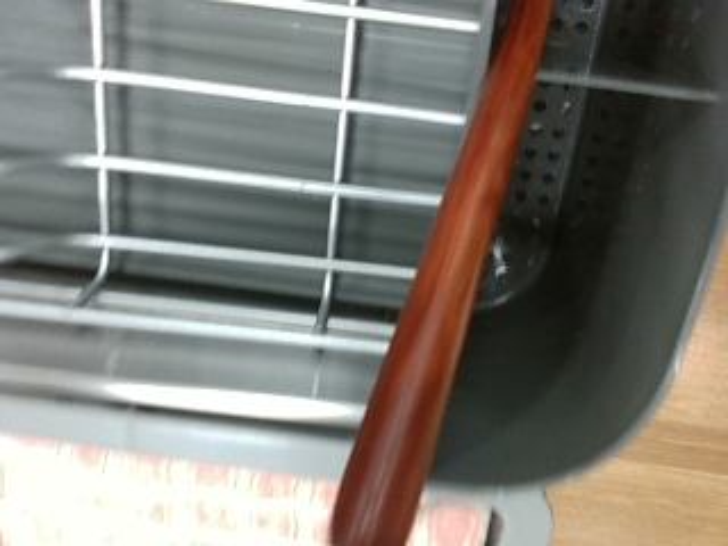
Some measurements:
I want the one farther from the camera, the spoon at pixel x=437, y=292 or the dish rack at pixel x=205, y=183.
The dish rack.
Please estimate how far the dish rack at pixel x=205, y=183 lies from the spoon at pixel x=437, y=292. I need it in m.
0.183 metres.
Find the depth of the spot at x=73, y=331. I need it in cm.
23.5 centimetres.
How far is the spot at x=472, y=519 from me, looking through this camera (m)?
0.227 metres.
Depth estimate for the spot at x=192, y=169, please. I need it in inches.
9.8 inches.
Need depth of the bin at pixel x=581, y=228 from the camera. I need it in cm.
22.9 centimetres.
